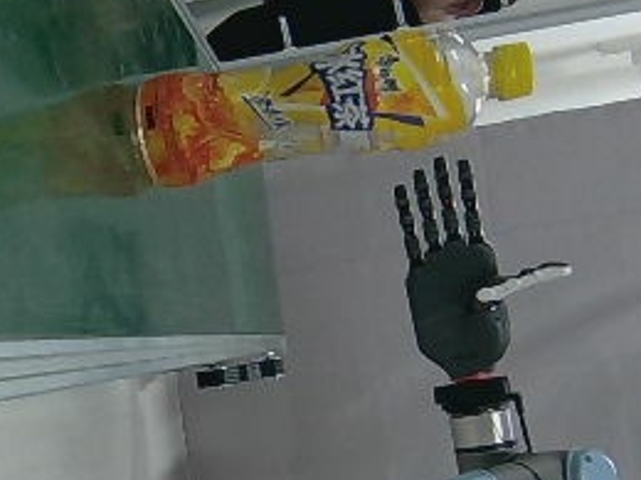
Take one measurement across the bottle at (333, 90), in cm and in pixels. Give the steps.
True size: about 5.5 cm
Edges: (326, 53), (344, 147)
Size in the image = sqrt((344 - 326)^2 + (147 - 53)^2) = 96 px
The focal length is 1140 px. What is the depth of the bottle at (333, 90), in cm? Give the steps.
Distance = focal length * true size / size in the image = 1140 * 5.5 / 96 = 65.3 cm
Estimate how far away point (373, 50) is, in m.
0.660
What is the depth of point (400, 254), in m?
1.691
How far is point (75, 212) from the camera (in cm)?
47.2
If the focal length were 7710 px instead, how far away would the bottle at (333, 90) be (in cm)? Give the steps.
Distance = focal length * true size / size in the image = 7710 * 5.5 / 96 = 441.7 cm
